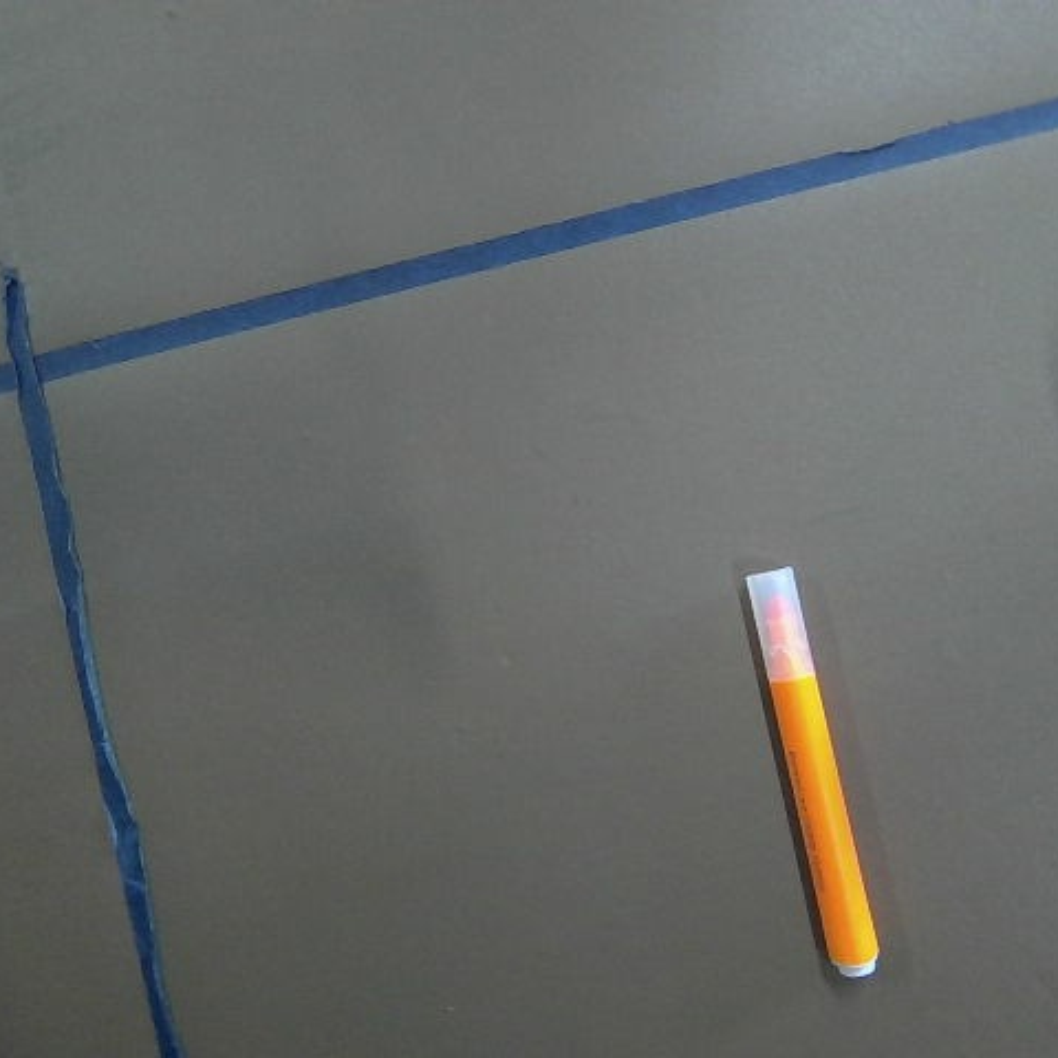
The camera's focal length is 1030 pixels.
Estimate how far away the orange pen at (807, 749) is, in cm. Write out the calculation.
True span ≈ 13.2 cm
Edge pixels: (766, 571), (859, 975)
Span in pixels = √((859 − 766)² + (975 − 571)²) = 415 px
Distance = focal length × true span / span in pixels = 1030 × 13.2 / 415 = 32.8 cm
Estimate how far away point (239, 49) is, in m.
0.358
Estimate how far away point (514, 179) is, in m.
0.352
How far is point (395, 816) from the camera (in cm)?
34.5
